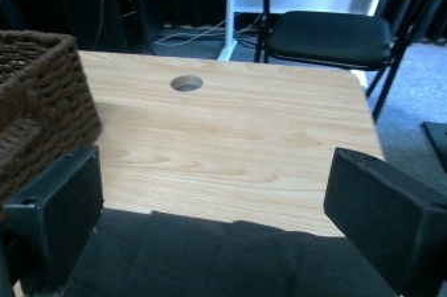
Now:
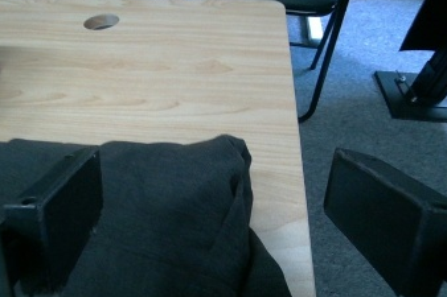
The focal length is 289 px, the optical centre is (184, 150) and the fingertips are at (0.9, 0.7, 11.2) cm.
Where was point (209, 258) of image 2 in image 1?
out of view
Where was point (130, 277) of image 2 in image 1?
out of view
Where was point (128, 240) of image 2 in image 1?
out of view
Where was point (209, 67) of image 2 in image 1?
[299, 140]
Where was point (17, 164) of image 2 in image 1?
[167, 242]
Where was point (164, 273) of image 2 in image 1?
out of view
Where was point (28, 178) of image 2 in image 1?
[177, 257]
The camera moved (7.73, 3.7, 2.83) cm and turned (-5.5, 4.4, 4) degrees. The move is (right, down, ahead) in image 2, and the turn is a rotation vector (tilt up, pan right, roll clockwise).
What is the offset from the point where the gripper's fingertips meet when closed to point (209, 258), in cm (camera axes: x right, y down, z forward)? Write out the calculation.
In image 1: out of view, so can't triangulate
Depth by eye ≈ 11.9 cm
Right of the camera = (x - centre x) × depth / focal length = (209 - 184) × 11.9 / 289 = 1.0 cm
Down from the camera = (y - centre y) × depth / focal length = (258 - 150) × 11.9 / 289 = 4.4 cm
From the fingertips = (right, down, depth) - fingertips = (1.0, 4.4, 11.9) - (0.9, 0.7, 11.2) = (0.1, 3.7, 0.7) cm
Would the fingertips close on that exact spot? no
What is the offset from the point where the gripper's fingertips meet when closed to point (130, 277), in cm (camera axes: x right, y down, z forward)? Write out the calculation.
In image 1: out of view, so can't triangulate
Depth by eye ≈ 12.5 cm
Right of the camera = (x - centre x) × depth / focal length = (130 - 184) × 12.5 / 289 = -2.3 cm
Down from the camera = (y - centre y) × depth / focal length = (277 - 150) × 12.5 / 289 = 5.5 cm
From the fingertips = (right, down, depth) - fingertips = (-2.3, 5.5, 12.5) - (0.9, 0.7, 11.2) = (-3.2, 4.8, 1.3) cm
Would the fingertips close on that exact spot? no
